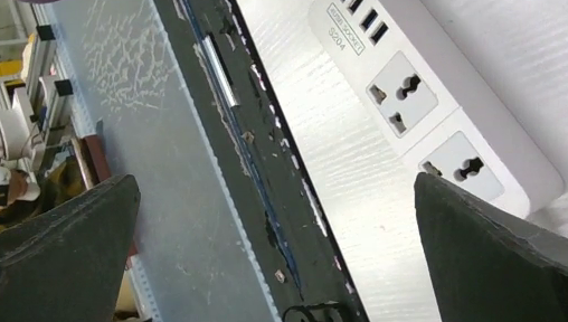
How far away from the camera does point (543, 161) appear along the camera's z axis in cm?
22.4

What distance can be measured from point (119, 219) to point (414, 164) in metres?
0.163

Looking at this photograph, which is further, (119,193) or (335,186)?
(335,186)

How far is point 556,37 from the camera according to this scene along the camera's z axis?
8.20 inches

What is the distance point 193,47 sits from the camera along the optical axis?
1.481ft

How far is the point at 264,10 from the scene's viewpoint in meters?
0.359

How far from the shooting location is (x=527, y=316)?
0.084 meters

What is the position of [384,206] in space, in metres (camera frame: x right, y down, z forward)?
(0.065, 0.029, 0.319)

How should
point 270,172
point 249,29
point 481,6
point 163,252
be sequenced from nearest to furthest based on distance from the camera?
point 481,6 < point 249,29 < point 270,172 < point 163,252

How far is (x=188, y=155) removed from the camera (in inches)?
20.61

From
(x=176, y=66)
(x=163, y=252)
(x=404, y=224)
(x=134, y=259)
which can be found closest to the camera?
(x=404, y=224)

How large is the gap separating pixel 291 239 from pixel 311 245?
0.084ft

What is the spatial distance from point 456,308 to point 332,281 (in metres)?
0.271

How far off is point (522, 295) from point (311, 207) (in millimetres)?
294

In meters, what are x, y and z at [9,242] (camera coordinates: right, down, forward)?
(-0.052, 0.015, 0.092)

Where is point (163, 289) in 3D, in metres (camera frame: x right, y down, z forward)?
(-0.171, 0.181, 0.697)

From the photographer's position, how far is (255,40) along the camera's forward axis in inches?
14.95

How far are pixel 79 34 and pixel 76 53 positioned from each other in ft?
0.159

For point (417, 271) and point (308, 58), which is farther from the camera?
point (308, 58)

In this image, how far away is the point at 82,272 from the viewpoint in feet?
0.360

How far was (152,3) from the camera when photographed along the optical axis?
1.628 feet

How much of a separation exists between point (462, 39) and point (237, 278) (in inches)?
13.75
